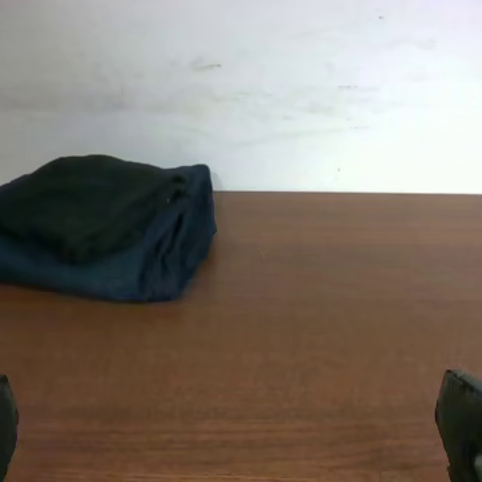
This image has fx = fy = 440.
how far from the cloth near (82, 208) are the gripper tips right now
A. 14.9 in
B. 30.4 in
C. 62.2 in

A.

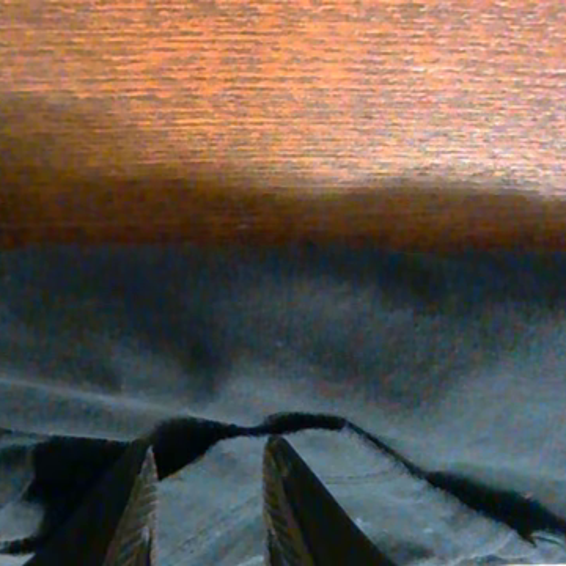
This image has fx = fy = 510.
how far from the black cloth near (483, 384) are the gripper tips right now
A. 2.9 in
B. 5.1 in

A.

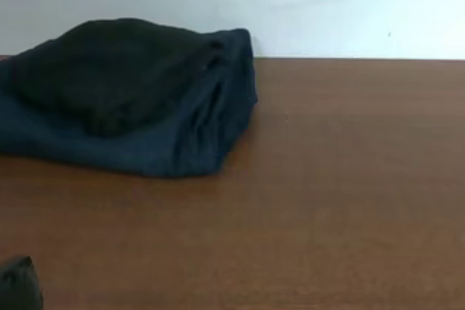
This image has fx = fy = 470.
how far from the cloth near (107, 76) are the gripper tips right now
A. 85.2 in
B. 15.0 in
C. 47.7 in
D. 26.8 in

B.

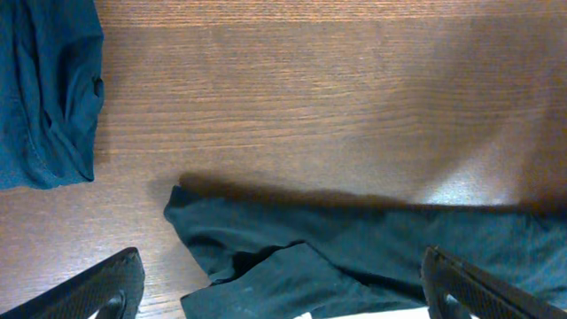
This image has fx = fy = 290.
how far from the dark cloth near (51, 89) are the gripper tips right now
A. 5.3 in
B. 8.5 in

B.

